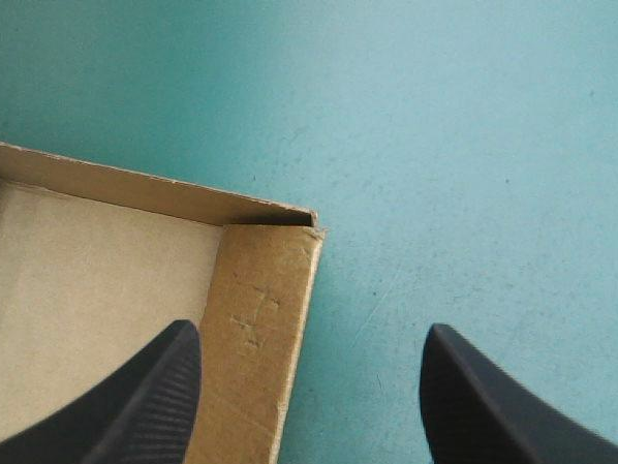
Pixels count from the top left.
[request] How far are you from the cardboard box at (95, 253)? Measure from the fingertips. A rough figure will do.
[reply] 244 millimeters
